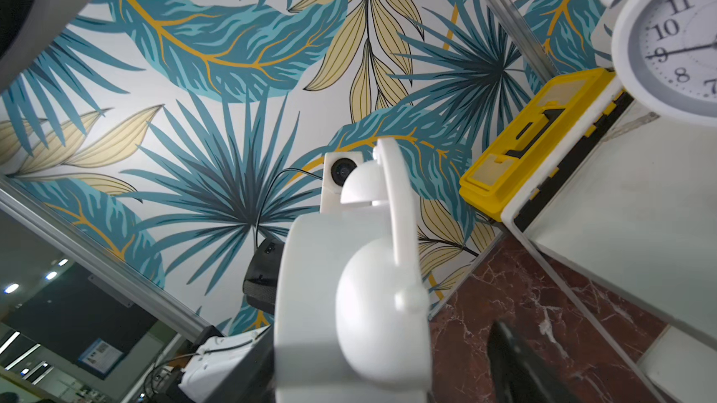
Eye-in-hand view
Question: Estimate depth: the clock.
Answer: Maybe 0.125 metres.

Question: Determine, in the wrist camera frame, whether the TCP must shift up or down to point straight at the clock.
Answer: Shift up.

